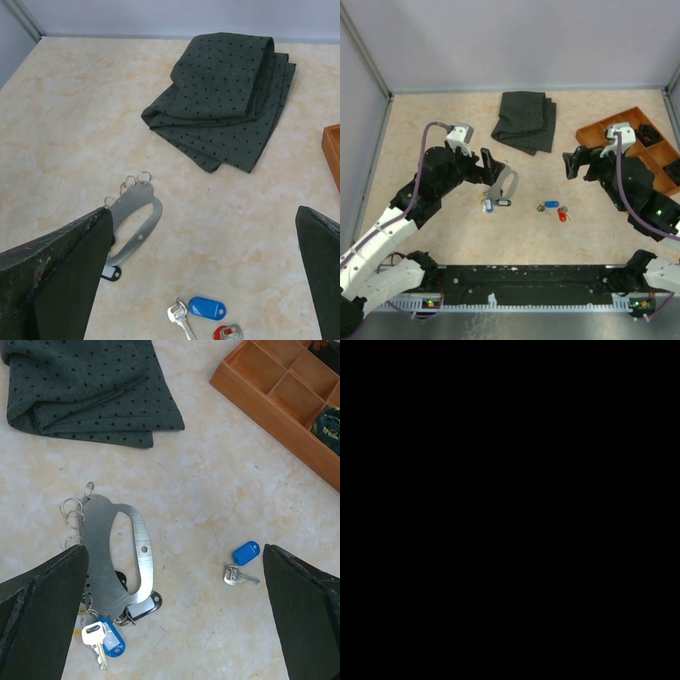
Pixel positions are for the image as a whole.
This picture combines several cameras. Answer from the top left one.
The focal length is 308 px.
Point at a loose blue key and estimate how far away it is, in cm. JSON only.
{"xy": [206, 308], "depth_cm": 38.2}
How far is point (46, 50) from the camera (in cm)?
76.5
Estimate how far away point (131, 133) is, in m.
0.564
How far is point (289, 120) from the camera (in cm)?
50.9
